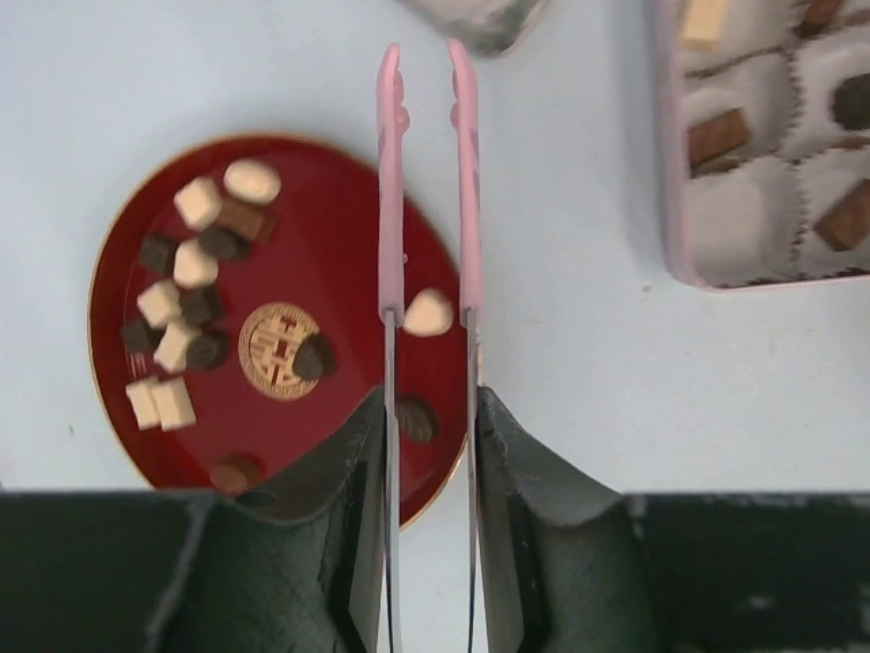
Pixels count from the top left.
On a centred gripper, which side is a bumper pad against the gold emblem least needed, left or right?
right

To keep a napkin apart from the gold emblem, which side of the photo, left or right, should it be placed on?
right

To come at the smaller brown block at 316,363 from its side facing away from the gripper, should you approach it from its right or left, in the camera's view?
left

